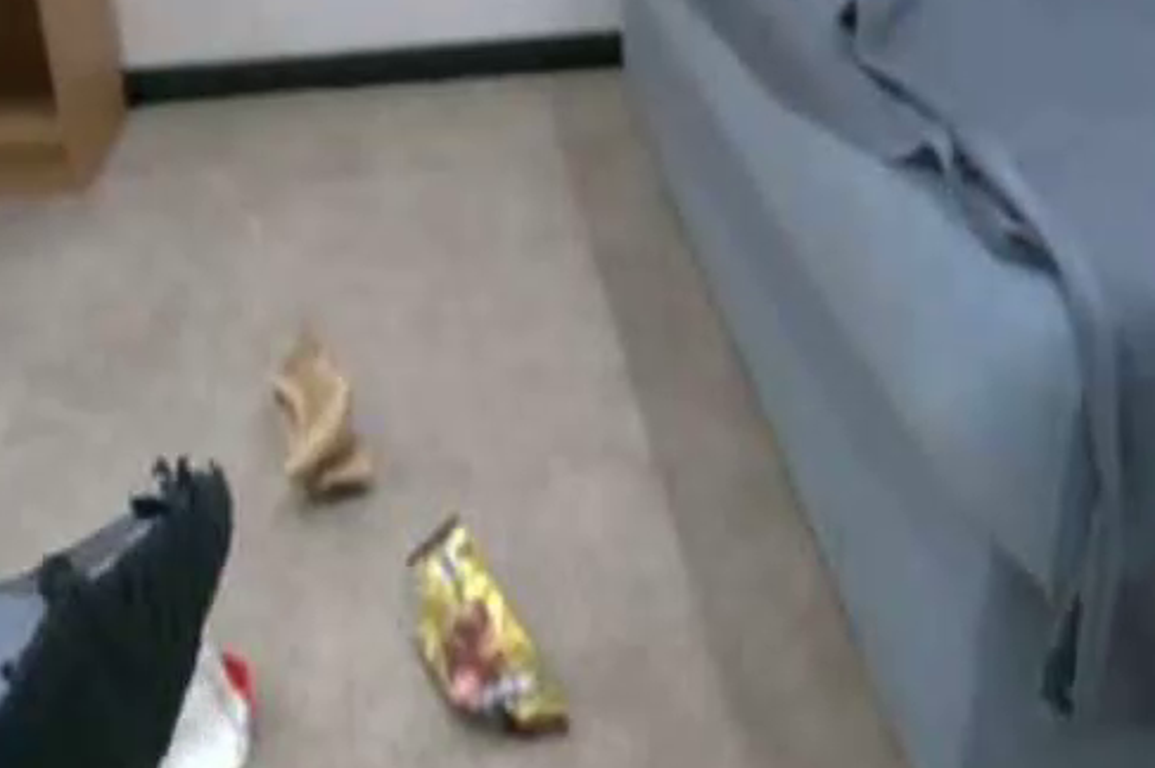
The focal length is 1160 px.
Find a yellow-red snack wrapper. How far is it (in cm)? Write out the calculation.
Location: (473, 643)
Opposite edges: (428, 670), (516, 619)
Apparent span = sqrt((516 - 428)^2 + (670 - 619)^2) = 102 px
Physical span: about 7.2 cm
Distance = focal length * physical span / apparent span = 1160 * 7.2 / 102 = 81.9 cm
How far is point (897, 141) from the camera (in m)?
0.711
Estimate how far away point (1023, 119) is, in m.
0.688
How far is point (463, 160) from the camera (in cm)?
166.7
